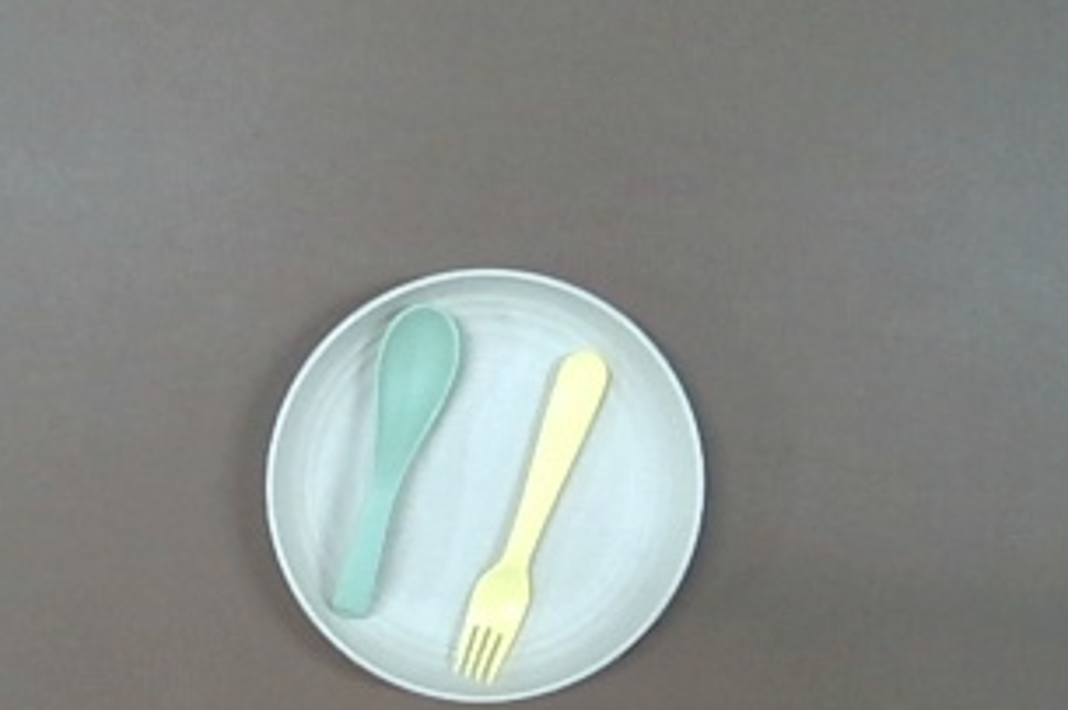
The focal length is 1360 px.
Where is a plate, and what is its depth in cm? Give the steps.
Location: (618, 550)
Edges: (267, 486), (705, 486)
Apparent span = 705 - 267 = 438 px
True span ~ 20.4 cm
Depth = focal length * true span / apparent span = 1360 * 20.4 / 438 = 63.3 cm
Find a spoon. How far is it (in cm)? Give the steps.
Location: (421, 348)
Edges: (367, 615), (428, 310)
Apparent span = sqrt((428 - 367)**2 + (615 - 310)**2) = 311 px
True span ~ 14.5 cm
Depth = focal length * true span / apparent span = 1360 * 14.5 / 311 = 63.4 cm
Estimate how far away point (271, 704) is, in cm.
65.9
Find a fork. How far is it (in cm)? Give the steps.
Location: (498, 596)
Edges: (471, 676), (594, 352)
Apparent span = sqrt((594 - 471)**2 + (676 - 352)**2) = 347 px
True span ~ 16.3 cm
Depth = focal length * true span / apparent span = 1360 * 16.3 / 347 = 63.9 cm
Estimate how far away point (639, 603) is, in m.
0.641
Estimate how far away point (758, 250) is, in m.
0.625
